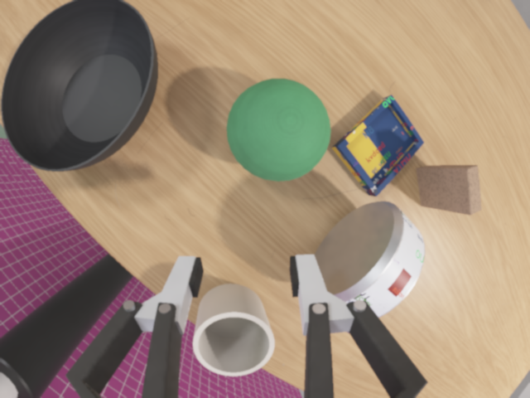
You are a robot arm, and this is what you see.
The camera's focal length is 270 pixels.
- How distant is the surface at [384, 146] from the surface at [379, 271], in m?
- Approximately 0.122 m
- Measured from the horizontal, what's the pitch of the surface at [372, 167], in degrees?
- Approximately 0°
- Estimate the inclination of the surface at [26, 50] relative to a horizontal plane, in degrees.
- Approximately 86°
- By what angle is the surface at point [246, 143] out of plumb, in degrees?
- Approximately 39°
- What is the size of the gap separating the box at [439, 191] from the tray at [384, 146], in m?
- Approximately 0.017 m
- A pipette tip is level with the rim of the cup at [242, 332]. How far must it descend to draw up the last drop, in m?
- Approximately 0.046 m
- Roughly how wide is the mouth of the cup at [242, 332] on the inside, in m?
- Approximately 0.048 m
